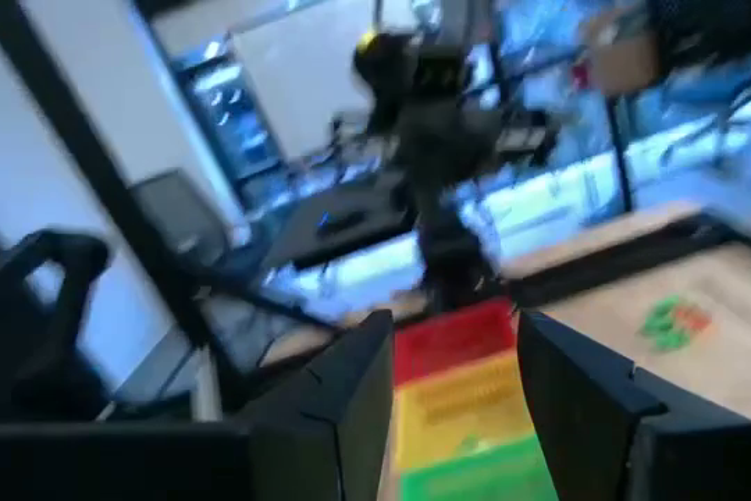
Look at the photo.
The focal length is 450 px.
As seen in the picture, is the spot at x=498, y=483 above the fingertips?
no
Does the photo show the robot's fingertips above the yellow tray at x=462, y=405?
yes
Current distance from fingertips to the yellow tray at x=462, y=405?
40.2 cm
